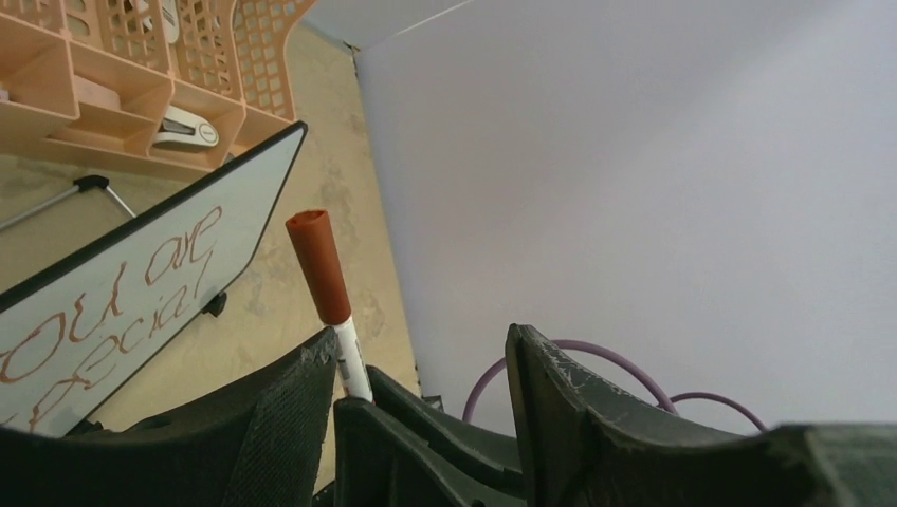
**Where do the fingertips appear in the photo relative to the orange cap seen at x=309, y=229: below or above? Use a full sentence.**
The fingertips appear below the orange cap seen at x=309, y=229 in the photo.

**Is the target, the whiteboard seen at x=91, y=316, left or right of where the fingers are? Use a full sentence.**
With respect to the fingers, the whiteboard seen at x=91, y=316 is located on the left.

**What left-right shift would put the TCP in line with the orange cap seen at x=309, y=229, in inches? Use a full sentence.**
The sideways correction needed to align the end effector with the orange cap seen at x=309, y=229 is 1.3 inches left.

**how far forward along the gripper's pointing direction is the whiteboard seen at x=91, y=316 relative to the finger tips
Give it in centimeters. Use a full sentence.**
Looking down the gripper's axis, the fingertips are behind the whiteboard seen at x=91, y=316 by 6.7 centimeters.

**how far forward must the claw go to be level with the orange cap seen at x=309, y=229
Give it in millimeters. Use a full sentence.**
Along the tool axis, the orange cap seen at x=309, y=229 sits beyond the tool tip by 10 millimeters.

